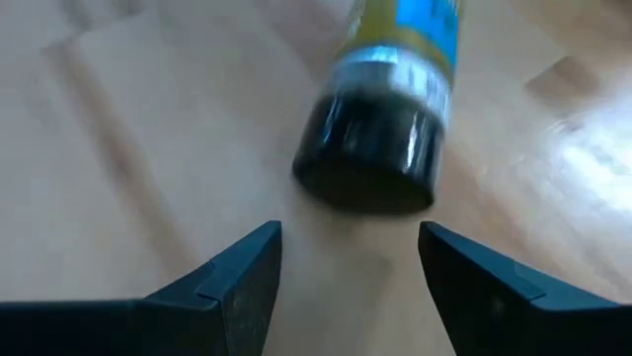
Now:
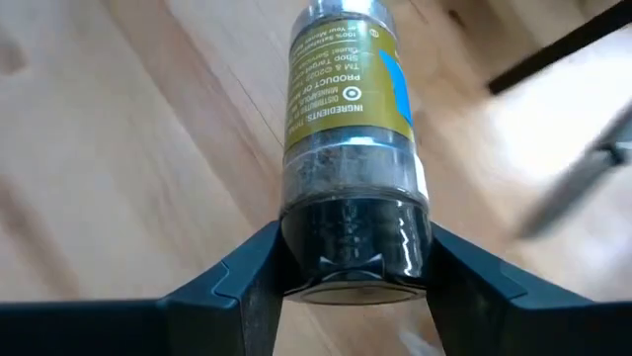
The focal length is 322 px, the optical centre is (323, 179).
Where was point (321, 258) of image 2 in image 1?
moved
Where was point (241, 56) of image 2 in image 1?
out of view
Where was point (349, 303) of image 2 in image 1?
moved
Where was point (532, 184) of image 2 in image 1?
out of view
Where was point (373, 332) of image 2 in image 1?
hidden
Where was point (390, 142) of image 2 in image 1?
moved
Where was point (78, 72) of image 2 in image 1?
out of view
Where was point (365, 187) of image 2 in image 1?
moved
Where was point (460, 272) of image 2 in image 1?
on the gripper
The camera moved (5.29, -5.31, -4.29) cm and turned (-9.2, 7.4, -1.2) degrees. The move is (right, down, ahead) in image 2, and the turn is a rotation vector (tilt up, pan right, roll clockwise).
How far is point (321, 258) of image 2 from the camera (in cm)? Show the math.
In image 1: it moved, so can't triangulate
Estimated depth ≈ 7.6 cm
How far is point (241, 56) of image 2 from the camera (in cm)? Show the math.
In image 1: out of view, so can't triangulate
Estimated depth ≈ 18.4 cm
